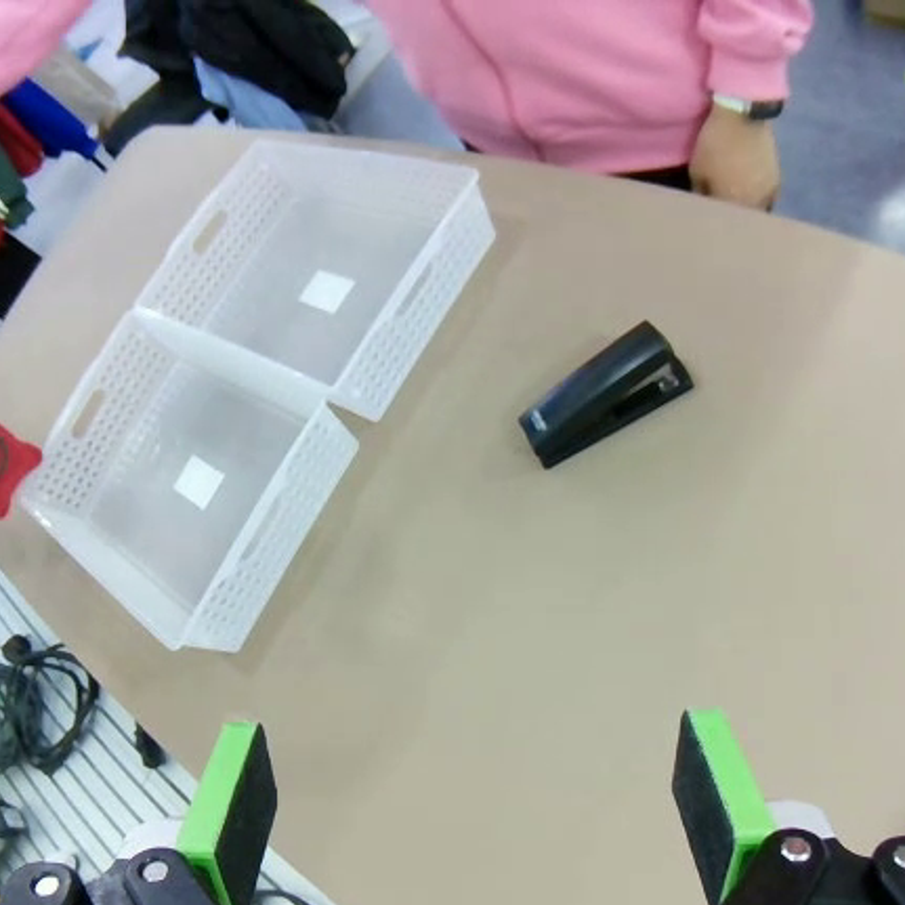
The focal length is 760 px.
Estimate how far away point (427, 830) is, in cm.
47.3
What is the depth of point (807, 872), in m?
0.086
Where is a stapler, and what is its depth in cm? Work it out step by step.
Position in the image: (609, 391)
Opposite edges: (530, 440), (673, 351)
Span in pixels = sqrt((673 - 530)**2 + (440 - 351)**2) = 168 px
Actual span ~ 11.0 cm
Distance = focal length * actual span / span in pixels = 760 * 11.0 / 168 = 49.8 cm
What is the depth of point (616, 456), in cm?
51.1
